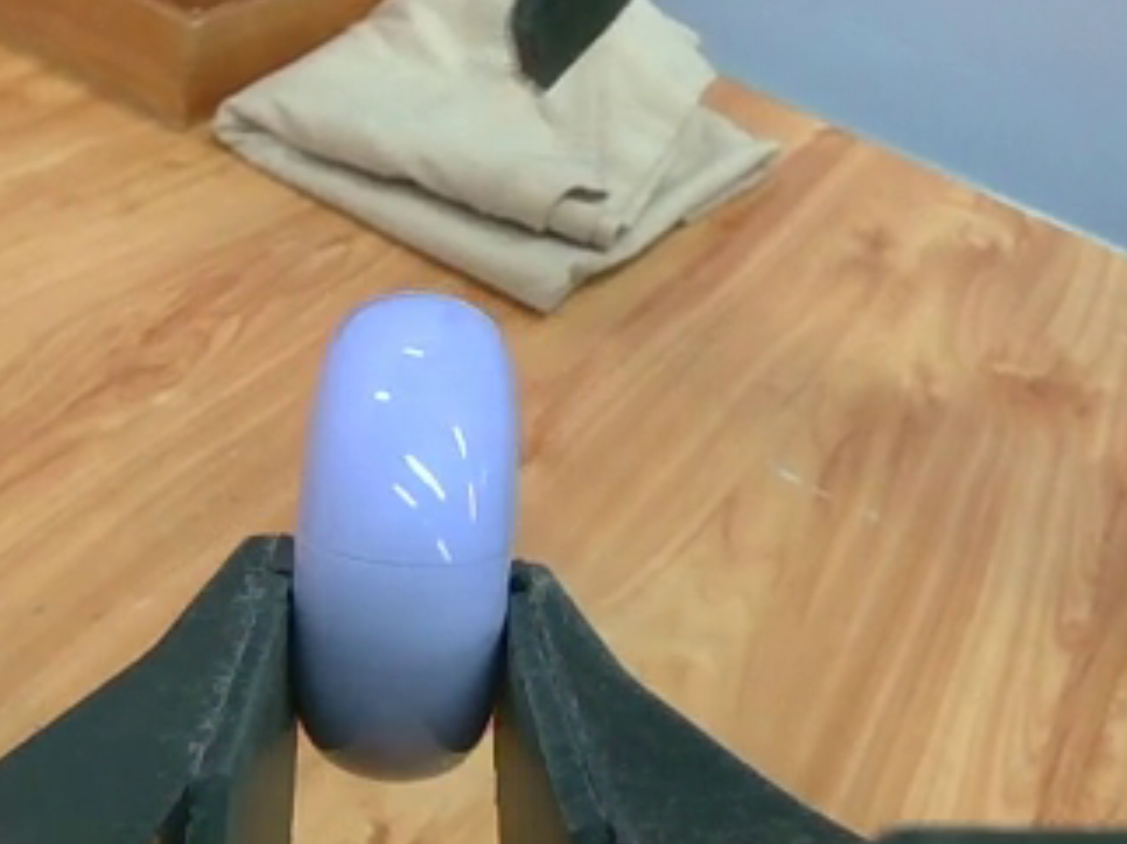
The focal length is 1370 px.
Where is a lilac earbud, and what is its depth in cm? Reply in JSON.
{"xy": [418, 414], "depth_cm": 12.5}
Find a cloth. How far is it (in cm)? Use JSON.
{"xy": [407, 120], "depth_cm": 55.4}
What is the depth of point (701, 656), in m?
0.394
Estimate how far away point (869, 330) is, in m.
0.553
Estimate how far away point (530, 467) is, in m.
0.444
